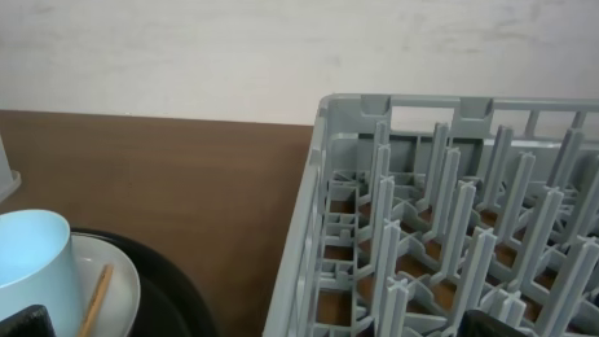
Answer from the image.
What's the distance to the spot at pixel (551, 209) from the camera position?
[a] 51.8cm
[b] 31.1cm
[b]
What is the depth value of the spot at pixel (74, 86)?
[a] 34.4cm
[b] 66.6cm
[b]
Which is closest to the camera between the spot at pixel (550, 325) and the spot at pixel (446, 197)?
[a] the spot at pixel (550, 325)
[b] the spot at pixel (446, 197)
[a]
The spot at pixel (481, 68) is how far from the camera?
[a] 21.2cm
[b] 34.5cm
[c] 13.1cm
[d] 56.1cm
[d]
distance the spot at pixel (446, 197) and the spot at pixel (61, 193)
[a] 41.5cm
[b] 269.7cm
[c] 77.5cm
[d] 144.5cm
[a]
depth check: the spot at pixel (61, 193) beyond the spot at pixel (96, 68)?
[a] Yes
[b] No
[b]
